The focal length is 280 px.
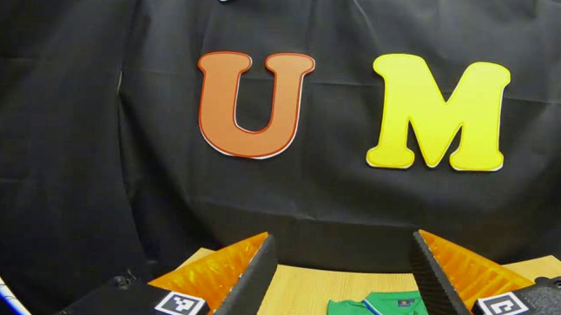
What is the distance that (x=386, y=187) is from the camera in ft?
1.96

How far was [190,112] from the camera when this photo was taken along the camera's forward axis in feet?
2.32

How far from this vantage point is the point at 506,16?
44.7 cm

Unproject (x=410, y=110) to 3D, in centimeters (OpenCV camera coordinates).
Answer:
(28.6, -11.6, 55.8)

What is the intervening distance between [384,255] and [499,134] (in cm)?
45.1

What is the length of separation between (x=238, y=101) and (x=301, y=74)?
175 mm

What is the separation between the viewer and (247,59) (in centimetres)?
64.8

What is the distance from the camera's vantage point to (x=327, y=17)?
0.59 meters

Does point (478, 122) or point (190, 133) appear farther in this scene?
point (190, 133)

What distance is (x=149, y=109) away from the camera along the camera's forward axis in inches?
27.21

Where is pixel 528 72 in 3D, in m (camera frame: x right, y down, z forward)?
(0.608, -0.229, 0.453)

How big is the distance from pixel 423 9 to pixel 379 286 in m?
0.78

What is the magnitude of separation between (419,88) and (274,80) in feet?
1.12

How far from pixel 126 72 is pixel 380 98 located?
2.315 ft

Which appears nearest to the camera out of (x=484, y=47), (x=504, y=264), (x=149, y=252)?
(x=484, y=47)

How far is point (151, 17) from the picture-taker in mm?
667

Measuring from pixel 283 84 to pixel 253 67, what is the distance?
98 millimetres

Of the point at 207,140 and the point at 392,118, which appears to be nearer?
the point at 392,118

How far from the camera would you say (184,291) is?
3.67 inches

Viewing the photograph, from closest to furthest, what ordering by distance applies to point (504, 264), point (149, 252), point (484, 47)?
point (484, 47) < point (504, 264) < point (149, 252)

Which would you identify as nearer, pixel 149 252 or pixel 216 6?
pixel 216 6

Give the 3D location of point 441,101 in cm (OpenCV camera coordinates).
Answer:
(35.8, -13.8, 53.4)

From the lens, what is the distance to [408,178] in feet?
1.91
